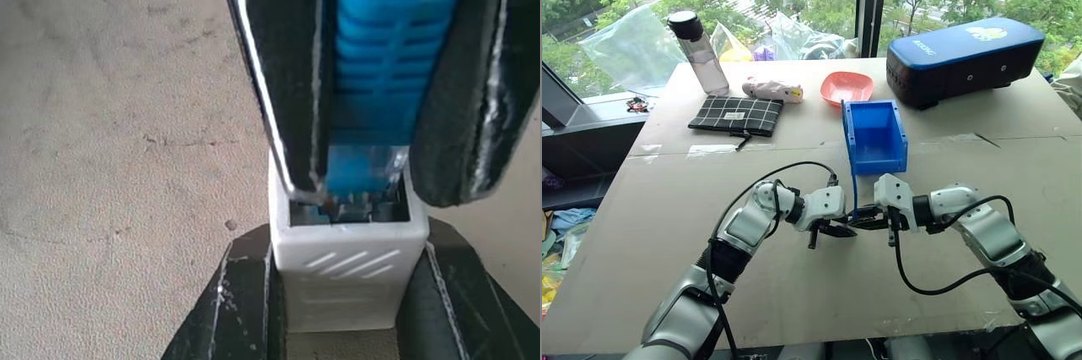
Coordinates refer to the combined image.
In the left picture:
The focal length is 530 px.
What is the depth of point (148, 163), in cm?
11.5
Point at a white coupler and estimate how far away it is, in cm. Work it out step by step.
Location: (346, 267)
Edge pixels: (271, 242), (427, 238)
Span in pixels = sqrt((427 - 271)^2 + (242 - 238)^2) = 156 px
Real span ≈ 2.3 cm
Depth = focal length * real span / span in pixels = 530 * 2.3 / 156 = 7.8 cm
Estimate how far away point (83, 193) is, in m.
0.112
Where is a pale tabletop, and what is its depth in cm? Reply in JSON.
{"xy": [35, 156], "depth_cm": 11.7}
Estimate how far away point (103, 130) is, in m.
0.120
